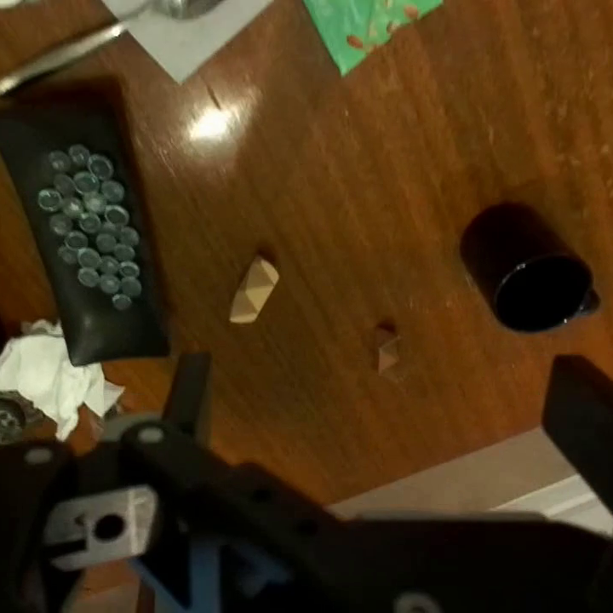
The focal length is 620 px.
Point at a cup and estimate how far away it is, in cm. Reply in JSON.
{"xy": [550, 292], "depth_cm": 55.6}
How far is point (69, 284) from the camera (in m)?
0.57
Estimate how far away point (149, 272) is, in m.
0.58
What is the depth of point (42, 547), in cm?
9.2
